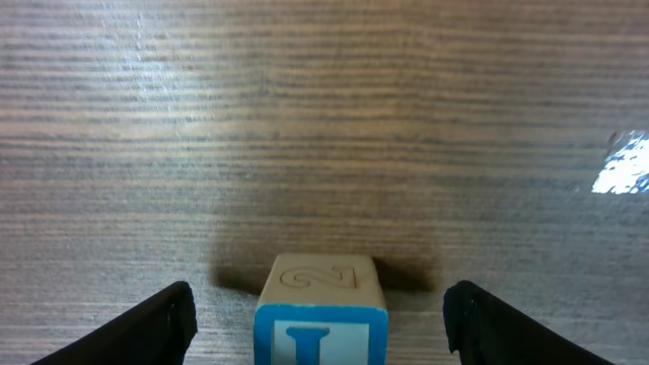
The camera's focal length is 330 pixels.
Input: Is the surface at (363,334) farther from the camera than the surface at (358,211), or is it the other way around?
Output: The surface at (358,211).
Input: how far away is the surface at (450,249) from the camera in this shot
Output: Approx. 102 millimeters.
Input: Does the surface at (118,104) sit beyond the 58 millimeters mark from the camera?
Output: Yes.
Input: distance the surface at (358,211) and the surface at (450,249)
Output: Approx. 31 millimeters.
